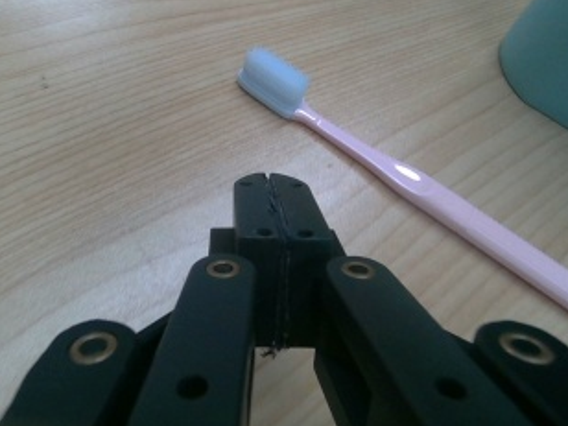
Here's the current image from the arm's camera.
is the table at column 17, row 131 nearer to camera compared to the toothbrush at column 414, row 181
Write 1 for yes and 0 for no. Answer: 1
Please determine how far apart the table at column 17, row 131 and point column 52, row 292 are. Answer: around 5.8 centimetres
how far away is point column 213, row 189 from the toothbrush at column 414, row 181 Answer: around 7.7 centimetres
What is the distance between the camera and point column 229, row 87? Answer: around 15.8 centimetres
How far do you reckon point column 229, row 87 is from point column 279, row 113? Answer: around 2.3 centimetres
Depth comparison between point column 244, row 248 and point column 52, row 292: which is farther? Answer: point column 52, row 292
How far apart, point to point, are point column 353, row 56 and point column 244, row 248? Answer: around 13.5 centimetres
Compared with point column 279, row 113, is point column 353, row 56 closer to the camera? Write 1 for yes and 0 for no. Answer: 0
